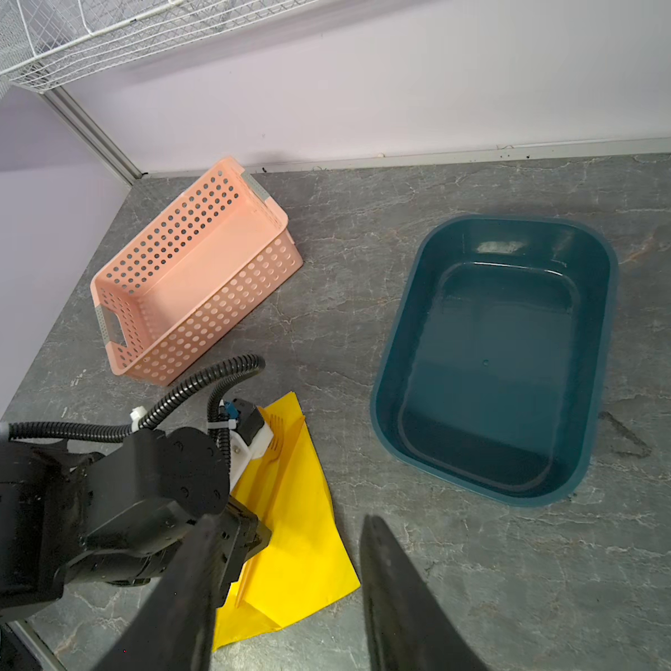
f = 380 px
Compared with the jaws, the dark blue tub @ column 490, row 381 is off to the right.
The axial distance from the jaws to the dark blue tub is 245 millimetres.
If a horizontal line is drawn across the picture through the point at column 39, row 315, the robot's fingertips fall below it.
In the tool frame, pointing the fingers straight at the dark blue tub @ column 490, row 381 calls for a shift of 203 millimetres right and 129 millimetres down.
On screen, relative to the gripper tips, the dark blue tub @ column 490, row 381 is higher.
